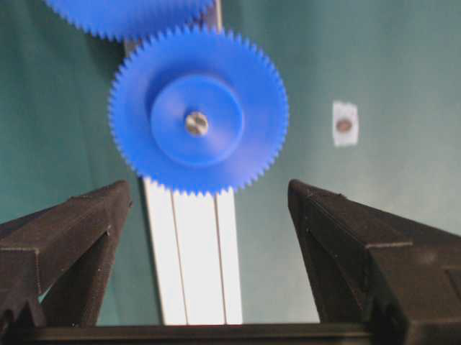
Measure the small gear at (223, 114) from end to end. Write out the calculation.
True size ≈ 10.1 cm
Endpoints: (111, 96), (287, 125)
Size in pixels = √((287 - 111)² + (125 - 96)²) = 178 px
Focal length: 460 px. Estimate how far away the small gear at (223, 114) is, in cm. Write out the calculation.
Depth = focal length × true size / size in pixels = 460 × 10.1 / 178 = 26.1 cm
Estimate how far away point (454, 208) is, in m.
0.355
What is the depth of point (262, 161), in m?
0.267
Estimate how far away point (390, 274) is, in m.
0.089
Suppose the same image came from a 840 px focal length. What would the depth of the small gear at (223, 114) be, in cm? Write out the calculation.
Depth = focal length × true size / size in pixels = 840 × 10.1 / 178 = 47.7 cm
